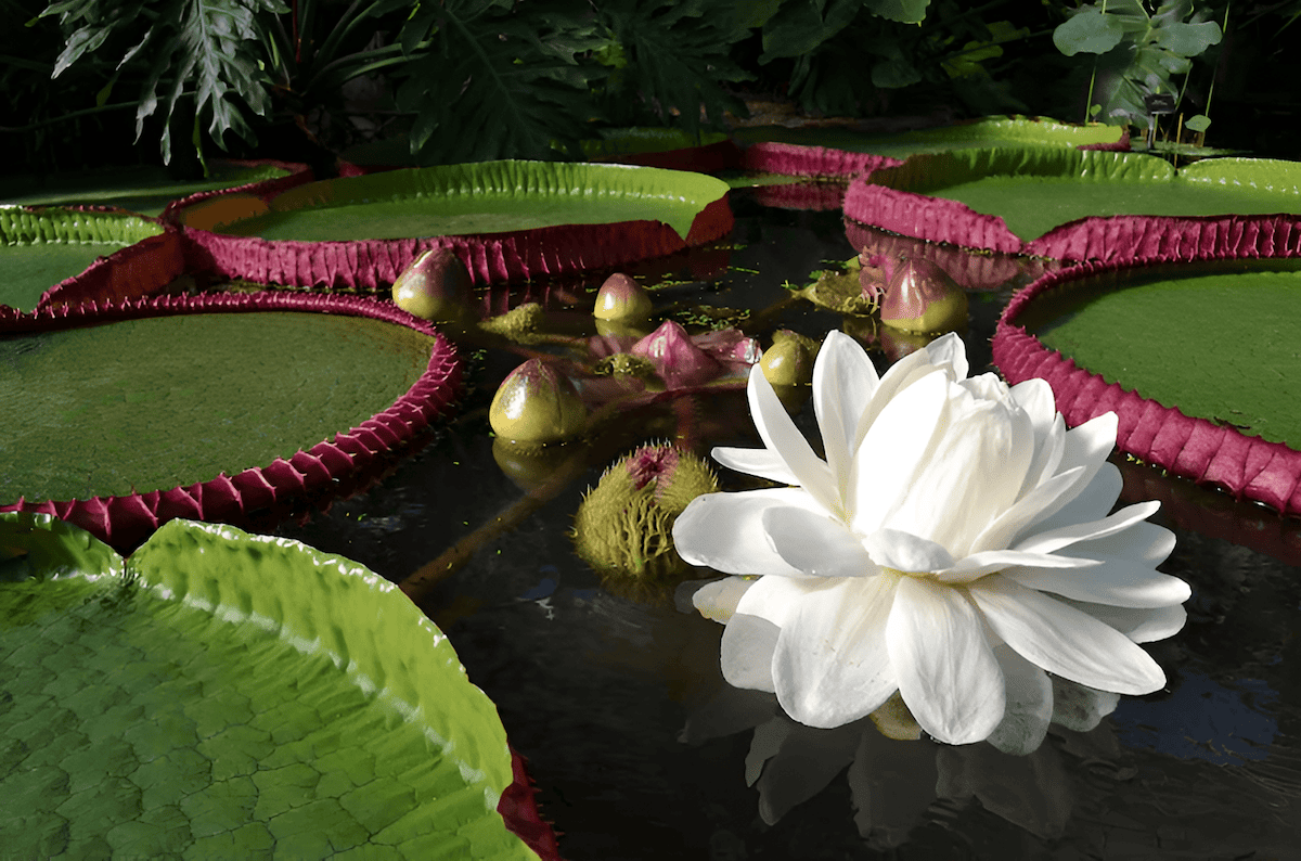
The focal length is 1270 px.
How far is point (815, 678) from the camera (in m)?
0.64
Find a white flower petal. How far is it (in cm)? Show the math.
Pixel: (1065, 639)
Edge pixels: (970, 589), (1160, 685)
Size in pixels = sqrt((1160 - 970)^2 + (685 - 589)^2) = 213 px
Physical size ≈ 10.8 cm
Distance = focal length * physical size / size in pixels = 1270 * 10.8 / 213 = 64.4 cm
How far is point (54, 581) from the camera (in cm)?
76.9
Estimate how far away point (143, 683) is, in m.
0.69
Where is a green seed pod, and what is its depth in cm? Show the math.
Pixel: (640, 515)
Edge pixels: (603, 576), (682, 450)
Size in pixels = sqrt((682 - 603)^2 + (576 - 450)^2) = 149 px
Physical size ≈ 9.8 cm
Distance = focal length * physical size / size in pixels = 1270 * 9.8 / 149 = 83.5 cm
